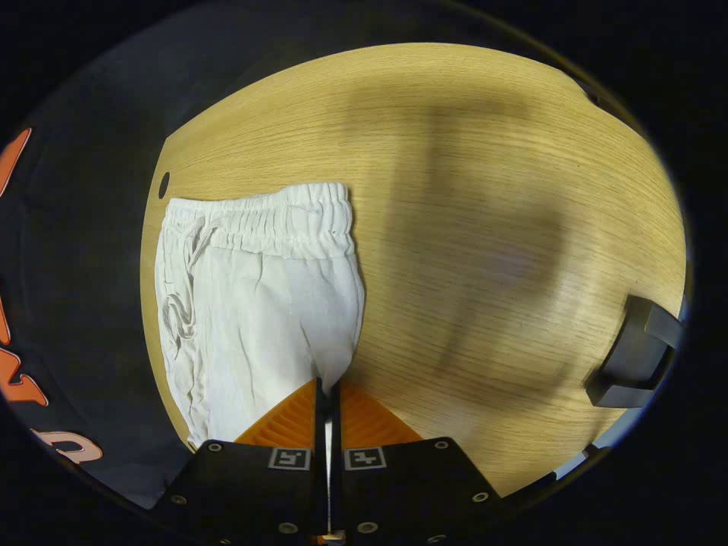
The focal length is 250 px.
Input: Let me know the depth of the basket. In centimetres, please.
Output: basket not visible
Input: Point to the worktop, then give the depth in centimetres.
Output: (481, 190), 9.6cm
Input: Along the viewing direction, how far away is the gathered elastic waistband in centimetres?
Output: 14.5
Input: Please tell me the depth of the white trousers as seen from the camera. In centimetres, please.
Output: 14.4
